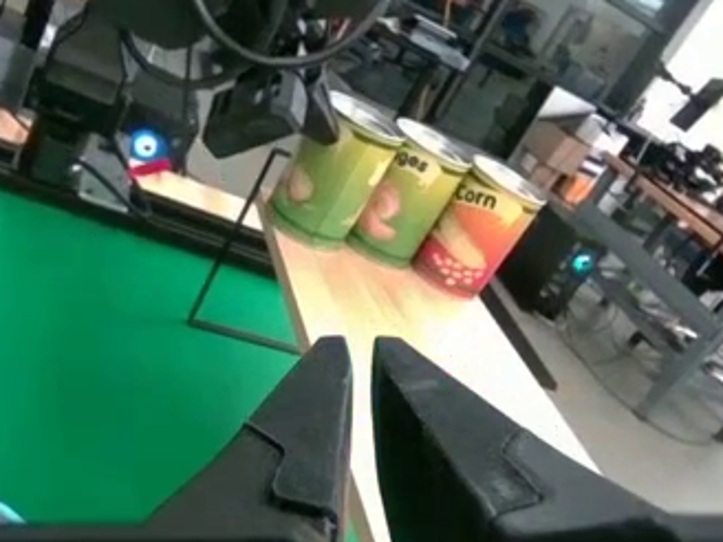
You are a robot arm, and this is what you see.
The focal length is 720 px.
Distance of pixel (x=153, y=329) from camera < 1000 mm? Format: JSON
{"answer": true}
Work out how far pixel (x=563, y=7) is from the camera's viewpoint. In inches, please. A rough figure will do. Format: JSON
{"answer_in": 201}
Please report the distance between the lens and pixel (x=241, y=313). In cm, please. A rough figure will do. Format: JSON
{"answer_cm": 69}
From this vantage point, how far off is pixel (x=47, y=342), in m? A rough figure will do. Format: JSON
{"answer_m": 0.52}
